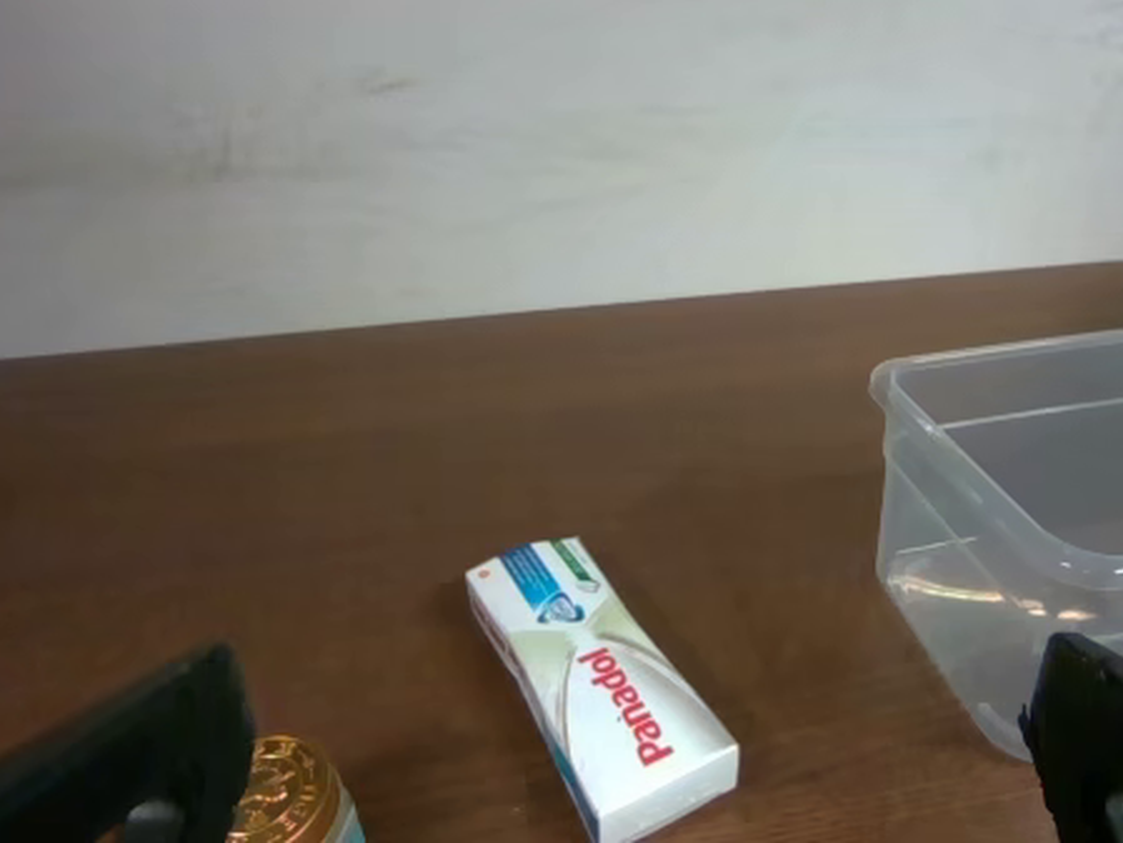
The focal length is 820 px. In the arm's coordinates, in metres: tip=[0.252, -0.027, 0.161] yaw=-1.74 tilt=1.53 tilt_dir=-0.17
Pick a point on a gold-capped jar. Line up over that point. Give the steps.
Gold-capped jar: at (298, 809)
Spot straight below the gripper: below the picture
Gap right in the picture ≈ -0.091 m
Gap up in the picture ≈ 0.065 m
Picture right, in the arm's axes = (cos(yaw), sin(yaw)) = (cos(-1.74), sin(-1.74)) = (-0.168, -0.986)
Picture up, in the arm's axes = (-sin(yaw), cos(yaw)) = (0.986, -0.168)
Move = gap right * picture right + gap up * picture up = -0.091 * (-0.168, -0.986) + 0.065 * (0.986, -0.168) = (0.079, 0.079) m
Target = tip + move = (0.252, -0.027) + (0.079, 0.079) = (0.331, 0.052) m
Distance to move = sqrt(0.079^2 + 0.079^2) = 0.112 m
Lined up to begin with (within 0.02 m)? 0.112 >= 0.02, so no
